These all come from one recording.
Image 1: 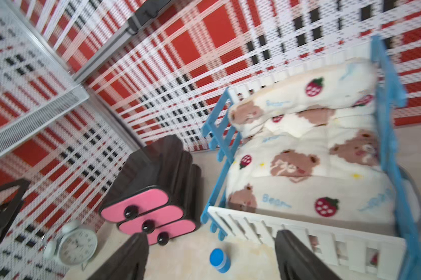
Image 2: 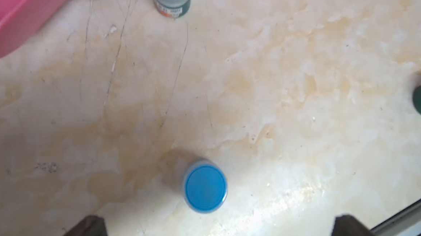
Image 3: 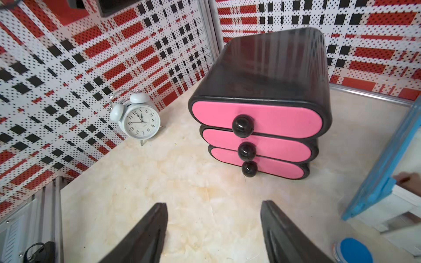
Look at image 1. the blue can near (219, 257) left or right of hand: Right
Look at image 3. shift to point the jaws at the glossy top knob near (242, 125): Right 4cm, then up 0cm
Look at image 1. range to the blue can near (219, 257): 33cm
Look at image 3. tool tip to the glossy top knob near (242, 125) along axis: 12cm
